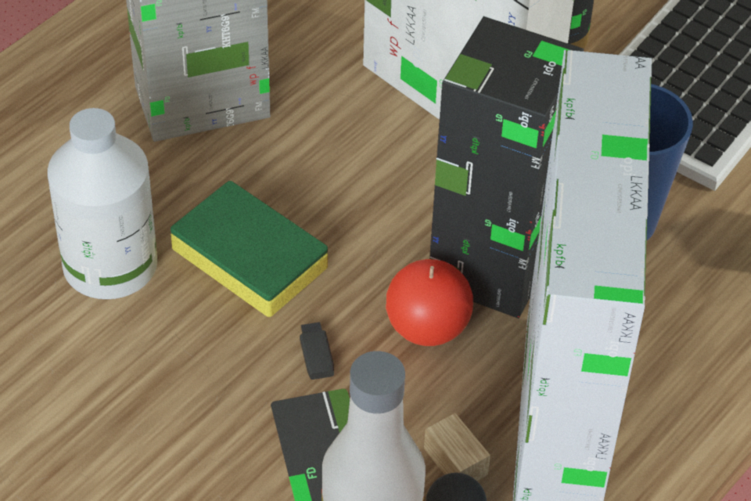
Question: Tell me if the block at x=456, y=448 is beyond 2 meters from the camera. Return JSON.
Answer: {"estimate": false}

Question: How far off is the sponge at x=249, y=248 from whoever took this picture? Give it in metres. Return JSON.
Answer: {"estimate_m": 1.35}

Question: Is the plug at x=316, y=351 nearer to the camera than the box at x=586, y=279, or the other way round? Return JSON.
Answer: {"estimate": "box"}

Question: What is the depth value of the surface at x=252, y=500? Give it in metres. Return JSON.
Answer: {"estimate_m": 1.24}

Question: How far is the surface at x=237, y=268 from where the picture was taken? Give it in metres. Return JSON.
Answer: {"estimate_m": 1.34}

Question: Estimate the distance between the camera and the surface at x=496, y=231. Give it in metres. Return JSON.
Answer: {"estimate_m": 1.29}

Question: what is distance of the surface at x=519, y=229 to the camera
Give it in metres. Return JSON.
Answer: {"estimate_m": 1.27}

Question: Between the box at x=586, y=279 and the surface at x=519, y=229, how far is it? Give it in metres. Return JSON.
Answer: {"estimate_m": 0.25}

